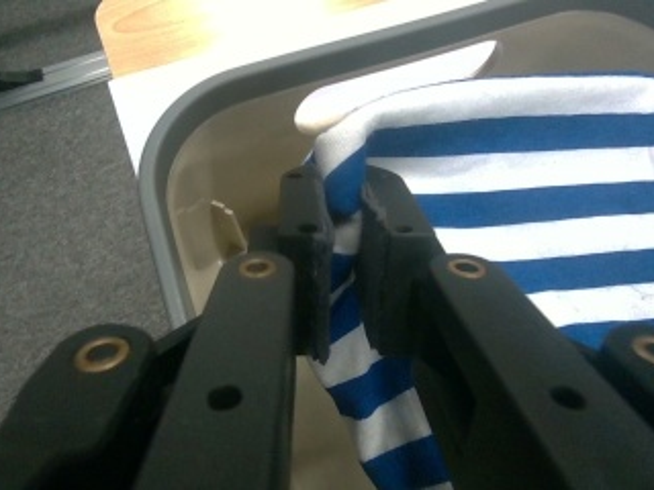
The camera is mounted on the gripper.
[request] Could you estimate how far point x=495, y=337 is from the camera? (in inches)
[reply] 2.6
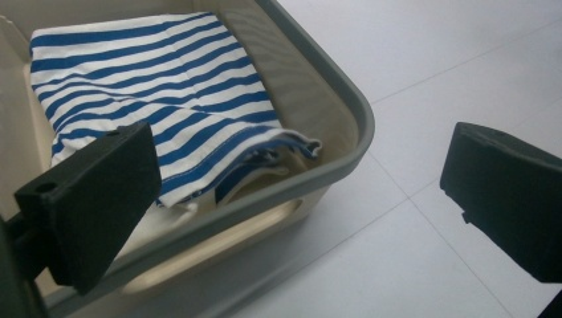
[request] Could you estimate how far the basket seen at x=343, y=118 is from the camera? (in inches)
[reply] 6.6
